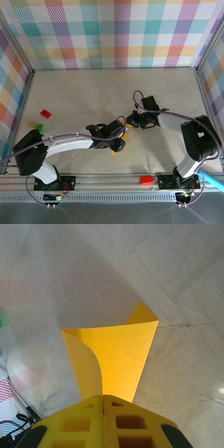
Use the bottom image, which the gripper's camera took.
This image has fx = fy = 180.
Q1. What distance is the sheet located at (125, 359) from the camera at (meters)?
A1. 0.131m.

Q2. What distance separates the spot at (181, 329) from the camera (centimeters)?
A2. 11.3cm.

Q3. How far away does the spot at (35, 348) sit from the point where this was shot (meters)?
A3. 0.324m.

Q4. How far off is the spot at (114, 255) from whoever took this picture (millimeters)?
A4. 133mm.

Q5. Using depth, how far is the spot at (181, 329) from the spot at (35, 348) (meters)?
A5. 0.279m.

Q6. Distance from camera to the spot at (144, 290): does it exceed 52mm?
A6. Yes.

